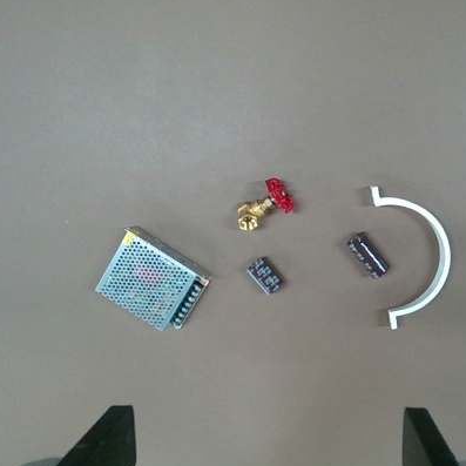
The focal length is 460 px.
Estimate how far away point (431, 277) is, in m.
0.640
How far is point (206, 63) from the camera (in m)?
0.597
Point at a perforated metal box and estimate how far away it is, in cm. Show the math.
Position in the image: (148, 279)
Opposite edges: (114, 257), (193, 306)
Apparent size = √((193 − 114)² + (306 − 257)²) = 93 px
Actual size ≈ 12.5 cm
Depth = focal length × actual size / apparent size = 460 × 12.5 / 93 = 61.8 cm
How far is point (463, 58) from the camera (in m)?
0.584
